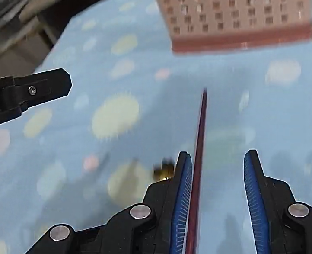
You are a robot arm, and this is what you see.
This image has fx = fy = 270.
point 296,97 compared to point 166,38, nearer: point 296,97
point 155,167 compared to point 306,121, nearer: point 306,121
the dark red chopstick at pixel 198,150 compared to point 136,14, nearer: the dark red chopstick at pixel 198,150
point 115,69 compared to point 46,151, nearer: point 46,151
Distance (point 115,69, the dark red chopstick at pixel 198,150): 7.6 inches
point 46,151 → point 306,121 length: 11.8 inches
